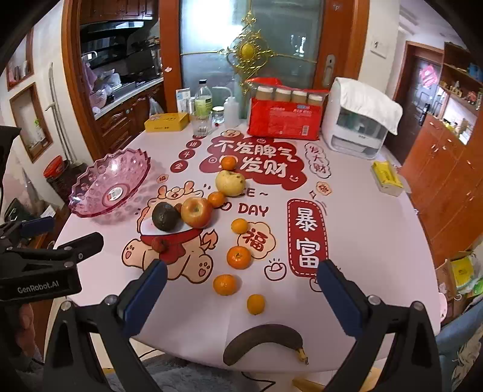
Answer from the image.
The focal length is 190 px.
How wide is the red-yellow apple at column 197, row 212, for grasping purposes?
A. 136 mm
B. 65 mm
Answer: B
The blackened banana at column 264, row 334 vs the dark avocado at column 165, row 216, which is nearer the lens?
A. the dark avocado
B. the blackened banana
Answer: B
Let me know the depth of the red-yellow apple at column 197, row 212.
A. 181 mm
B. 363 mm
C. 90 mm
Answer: B
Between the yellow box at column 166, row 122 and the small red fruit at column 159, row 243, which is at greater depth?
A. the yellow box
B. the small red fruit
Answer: A
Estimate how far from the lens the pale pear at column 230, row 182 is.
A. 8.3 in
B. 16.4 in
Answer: B
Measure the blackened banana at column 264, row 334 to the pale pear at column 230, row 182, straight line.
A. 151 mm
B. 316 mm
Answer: B
